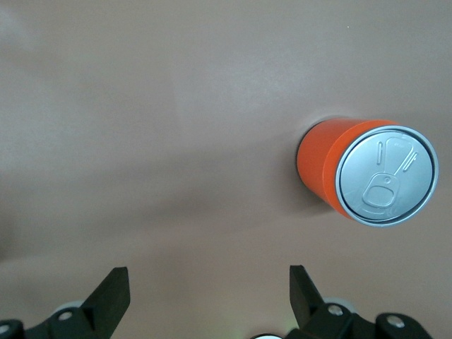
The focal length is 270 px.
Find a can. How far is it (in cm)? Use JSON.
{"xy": [374, 169], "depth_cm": 42.3}
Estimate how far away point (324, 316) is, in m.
0.102
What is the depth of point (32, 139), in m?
0.607
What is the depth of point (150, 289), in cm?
69.0
